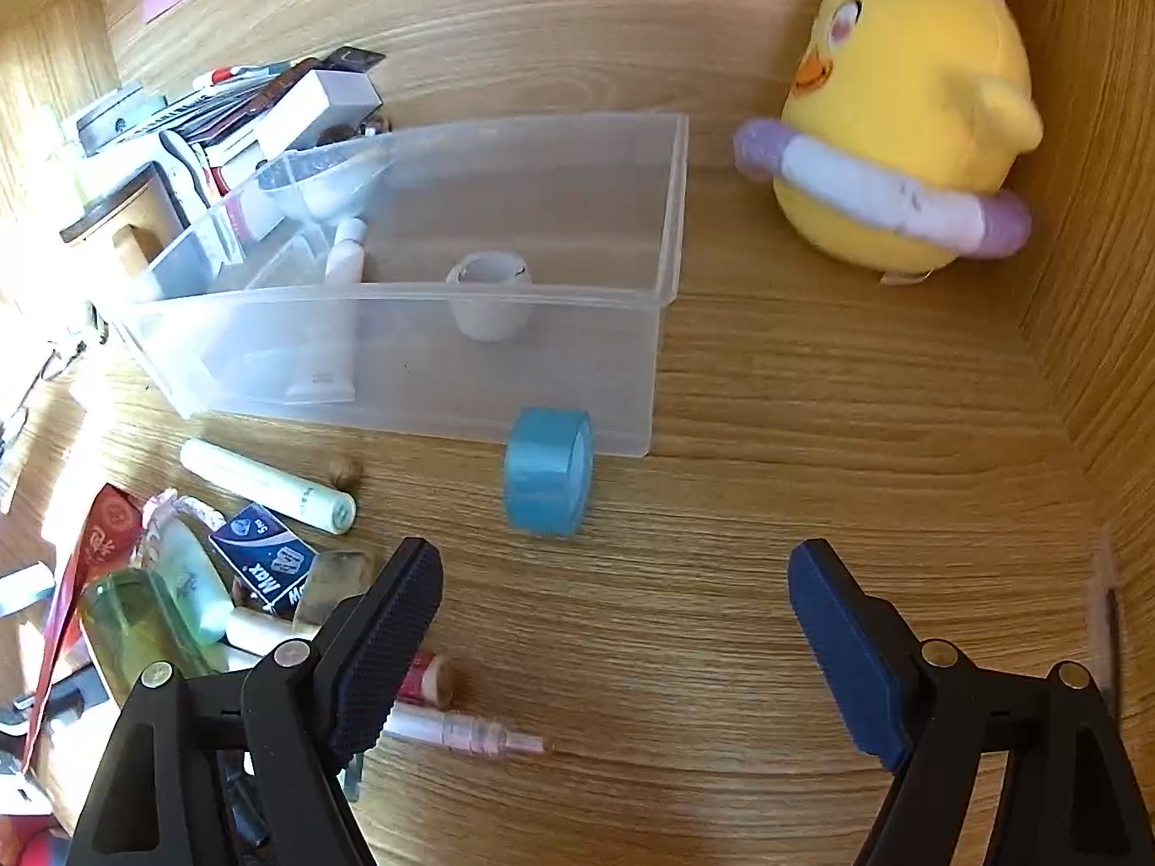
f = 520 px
Which side of the blue tape roll, left or right in the camera view, faces away from the yellow plush chick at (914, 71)? left
If the blue tape roll were exchanged with the white tube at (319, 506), would the blue tape roll have to travel leftward in the camera's view? yes
If this photo were printed on clear film and viewed from the back, would the yellow plush chick be on the right or left of the white tube? left
With y growing downward, would a filter keeping objects whose y is greater than the y of the yellow plush chick keep the blue tape roll? yes
